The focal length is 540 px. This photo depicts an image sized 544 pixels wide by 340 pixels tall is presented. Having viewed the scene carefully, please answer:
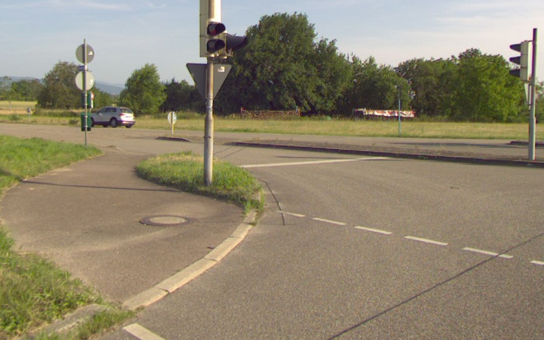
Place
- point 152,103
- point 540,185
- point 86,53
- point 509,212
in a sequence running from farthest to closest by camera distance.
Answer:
point 152,103 > point 86,53 > point 540,185 > point 509,212

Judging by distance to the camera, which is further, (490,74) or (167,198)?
(490,74)

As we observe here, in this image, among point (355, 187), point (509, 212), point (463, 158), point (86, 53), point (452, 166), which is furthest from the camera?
point (463, 158)

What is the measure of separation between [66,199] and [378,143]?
17.2 meters

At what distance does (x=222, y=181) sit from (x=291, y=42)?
69.6 meters

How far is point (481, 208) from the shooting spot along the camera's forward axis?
8.71m

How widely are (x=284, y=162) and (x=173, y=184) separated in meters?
5.70

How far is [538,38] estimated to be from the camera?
16.5 meters

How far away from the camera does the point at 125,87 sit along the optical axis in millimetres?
66454

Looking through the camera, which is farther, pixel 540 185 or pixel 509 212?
pixel 540 185

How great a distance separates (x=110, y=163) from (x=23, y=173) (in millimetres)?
3155

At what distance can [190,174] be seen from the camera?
33.1 feet

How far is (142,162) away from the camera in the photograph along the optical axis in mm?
12935

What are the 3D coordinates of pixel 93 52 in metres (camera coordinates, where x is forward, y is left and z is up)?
(16.48, 5.68, 3.56)

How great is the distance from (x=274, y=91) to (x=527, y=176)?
207ft

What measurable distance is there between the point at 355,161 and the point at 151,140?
1270 cm

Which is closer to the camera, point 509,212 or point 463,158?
point 509,212

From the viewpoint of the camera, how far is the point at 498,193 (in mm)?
10172

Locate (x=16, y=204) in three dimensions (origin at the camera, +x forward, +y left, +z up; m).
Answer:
(7.85, 3.84, -0.51)

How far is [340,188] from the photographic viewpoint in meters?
10.5

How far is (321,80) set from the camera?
256ft

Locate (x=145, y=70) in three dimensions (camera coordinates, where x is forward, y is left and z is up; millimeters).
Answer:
(65740, 15791, 11909)

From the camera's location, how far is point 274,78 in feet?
254
